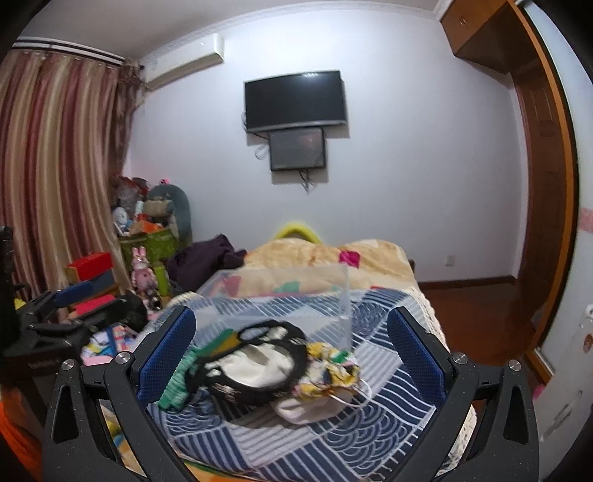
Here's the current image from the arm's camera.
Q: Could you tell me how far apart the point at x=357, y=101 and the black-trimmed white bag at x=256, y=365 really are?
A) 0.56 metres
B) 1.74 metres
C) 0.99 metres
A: B
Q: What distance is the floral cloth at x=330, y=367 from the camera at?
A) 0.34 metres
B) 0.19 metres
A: B
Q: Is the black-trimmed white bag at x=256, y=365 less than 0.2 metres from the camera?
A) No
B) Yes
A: A
